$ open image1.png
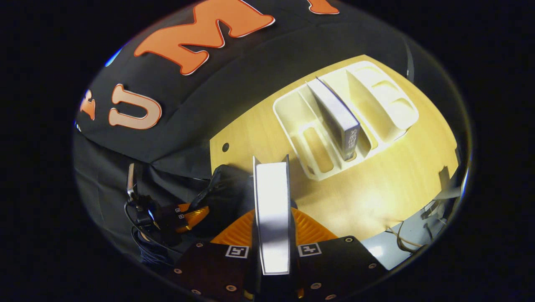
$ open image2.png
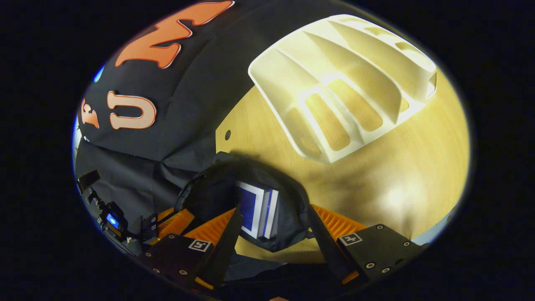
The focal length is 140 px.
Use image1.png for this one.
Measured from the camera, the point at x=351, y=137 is 20.5 centimeters away.
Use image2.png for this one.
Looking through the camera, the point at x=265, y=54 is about 20.2 centimeters away.
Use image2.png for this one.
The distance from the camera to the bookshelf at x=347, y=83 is 23.9 centimeters.
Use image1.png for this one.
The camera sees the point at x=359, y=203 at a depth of 30.5 centimeters.
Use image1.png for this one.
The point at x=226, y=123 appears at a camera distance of 71.4 centimeters.
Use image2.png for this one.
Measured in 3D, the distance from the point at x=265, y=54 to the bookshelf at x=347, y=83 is 20.4 centimeters.
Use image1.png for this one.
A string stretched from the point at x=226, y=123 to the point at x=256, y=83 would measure 32.5 centimeters.
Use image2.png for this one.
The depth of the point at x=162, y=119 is 47.8 centimeters.
